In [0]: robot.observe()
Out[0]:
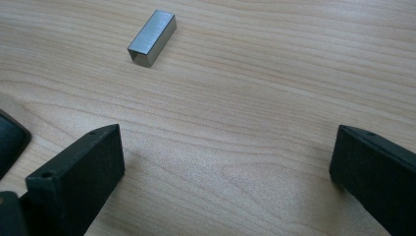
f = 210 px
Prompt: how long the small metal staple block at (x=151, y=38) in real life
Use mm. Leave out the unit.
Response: 37

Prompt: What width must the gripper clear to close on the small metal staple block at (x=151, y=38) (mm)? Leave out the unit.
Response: 15

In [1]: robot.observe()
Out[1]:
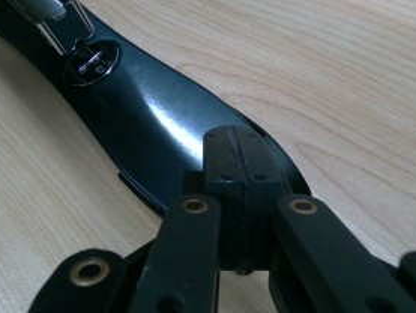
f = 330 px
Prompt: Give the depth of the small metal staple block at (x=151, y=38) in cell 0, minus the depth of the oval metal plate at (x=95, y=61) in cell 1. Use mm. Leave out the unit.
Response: -28

